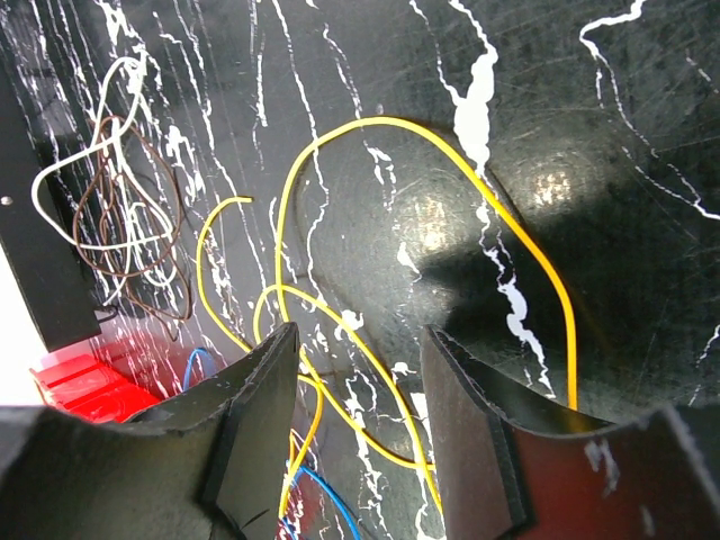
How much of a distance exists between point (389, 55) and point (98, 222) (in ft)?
1.27

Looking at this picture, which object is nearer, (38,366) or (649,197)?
(649,197)

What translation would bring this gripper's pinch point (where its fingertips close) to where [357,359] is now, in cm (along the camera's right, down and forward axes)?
(-0.1, 1.7, 4.2)

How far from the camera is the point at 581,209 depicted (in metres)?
0.11

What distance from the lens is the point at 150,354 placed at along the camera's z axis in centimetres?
43.5

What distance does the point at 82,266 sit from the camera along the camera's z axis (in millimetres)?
524

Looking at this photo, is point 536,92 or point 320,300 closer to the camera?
point 536,92

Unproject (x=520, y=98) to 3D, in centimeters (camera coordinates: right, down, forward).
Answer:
(3.8, -4.3, 10.8)

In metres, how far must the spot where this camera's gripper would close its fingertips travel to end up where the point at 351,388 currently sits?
0.06

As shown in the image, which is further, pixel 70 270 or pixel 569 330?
pixel 70 270

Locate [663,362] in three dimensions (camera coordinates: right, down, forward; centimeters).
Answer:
(7.1, 2.1, 10.4)

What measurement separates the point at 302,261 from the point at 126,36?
0.581ft

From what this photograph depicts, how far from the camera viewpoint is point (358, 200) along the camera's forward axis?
0.16m

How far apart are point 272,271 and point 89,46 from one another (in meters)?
0.22

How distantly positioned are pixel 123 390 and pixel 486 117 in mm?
540

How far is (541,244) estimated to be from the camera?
0.12m

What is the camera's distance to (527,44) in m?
0.10

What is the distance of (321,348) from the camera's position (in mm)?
208

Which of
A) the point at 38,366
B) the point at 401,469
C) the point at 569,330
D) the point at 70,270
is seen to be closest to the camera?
the point at 569,330

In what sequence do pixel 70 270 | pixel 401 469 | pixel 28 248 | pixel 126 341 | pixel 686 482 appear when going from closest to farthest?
pixel 686 482 < pixel 401 469 < pixel 28 248 < pixel 70 270 < pixel 126 341

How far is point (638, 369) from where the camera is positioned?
108mm

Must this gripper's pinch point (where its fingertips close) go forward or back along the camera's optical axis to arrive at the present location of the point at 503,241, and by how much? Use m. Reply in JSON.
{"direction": "back", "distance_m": 0.026}

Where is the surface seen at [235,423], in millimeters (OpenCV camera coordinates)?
(-22, 26, 76)

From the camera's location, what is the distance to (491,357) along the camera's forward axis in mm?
139

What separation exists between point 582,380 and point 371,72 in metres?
0.11

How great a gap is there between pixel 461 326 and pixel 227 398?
0.08 m

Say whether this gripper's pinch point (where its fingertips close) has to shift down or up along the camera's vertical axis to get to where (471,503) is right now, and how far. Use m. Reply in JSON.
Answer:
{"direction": "down", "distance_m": 0.023}
